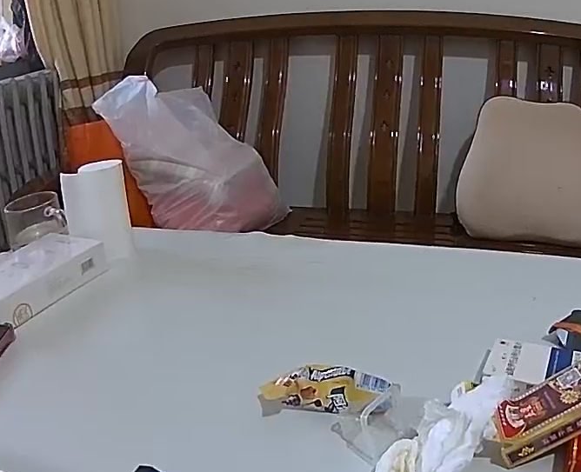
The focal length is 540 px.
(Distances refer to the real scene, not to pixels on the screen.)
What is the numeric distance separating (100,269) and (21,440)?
0.313 metres

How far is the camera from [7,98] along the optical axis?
1.271 meters

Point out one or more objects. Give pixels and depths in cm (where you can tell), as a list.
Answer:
- brown-and-gold box (556, 414): 30.9 cm
- yellow snack wrapper (323, 388): 38.9 cm
- desk (182, 342): 50.5 cm
- glass (34, 218)
- white paper roll (96, 212): 68.2 cm
- flat white box (30, 282): 58.0 cm

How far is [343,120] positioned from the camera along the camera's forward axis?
1.517 m

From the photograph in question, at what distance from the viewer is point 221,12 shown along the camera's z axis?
1.583 metres

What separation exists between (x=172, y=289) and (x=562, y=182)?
1.003m

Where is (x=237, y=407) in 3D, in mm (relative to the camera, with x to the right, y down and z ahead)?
(-45, 134, 409)

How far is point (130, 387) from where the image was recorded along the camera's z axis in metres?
0.442

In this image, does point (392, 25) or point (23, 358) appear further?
point (392, 25)

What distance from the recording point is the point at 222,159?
4.130ft

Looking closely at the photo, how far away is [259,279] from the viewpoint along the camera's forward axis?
62.3 cm

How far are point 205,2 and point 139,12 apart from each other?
9.65 inches

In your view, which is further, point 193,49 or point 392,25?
point 193,49

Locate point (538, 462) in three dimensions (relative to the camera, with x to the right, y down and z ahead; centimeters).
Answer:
(16.9, 15.4, 31.5)

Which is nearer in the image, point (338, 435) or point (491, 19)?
point (338, 435)

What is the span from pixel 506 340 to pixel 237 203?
0.854 metres

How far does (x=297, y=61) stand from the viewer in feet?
5.107

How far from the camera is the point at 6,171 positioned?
1289mm
